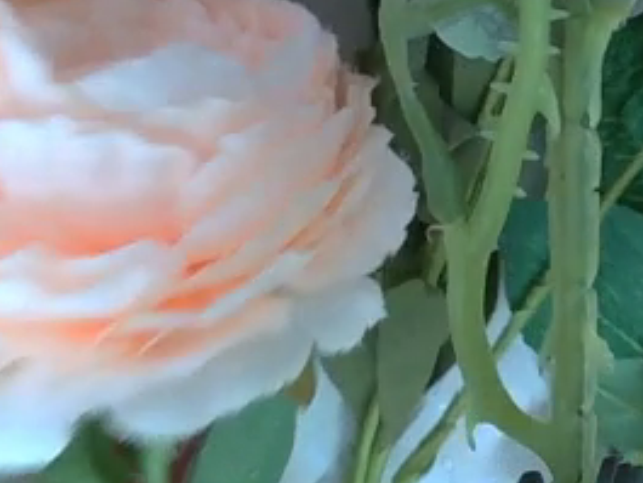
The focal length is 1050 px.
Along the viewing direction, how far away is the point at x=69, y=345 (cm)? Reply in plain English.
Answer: Relative to the camera, the point at x=69, y=345 sits at a depth of 13.7 cm.
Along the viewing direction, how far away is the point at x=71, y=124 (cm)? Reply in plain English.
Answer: Relative to the camera, the point at x=71, y=124 sits at a depth of 13.0 cm.
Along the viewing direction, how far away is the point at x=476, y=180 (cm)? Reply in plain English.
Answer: Relative to the camera, the point at x=476, y=180 sits at a depth of 17.0 cm.
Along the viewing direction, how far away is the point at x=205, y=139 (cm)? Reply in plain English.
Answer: Relative to the camera, the point at x=205, y=139 sits at a depth of 13.2 cm.
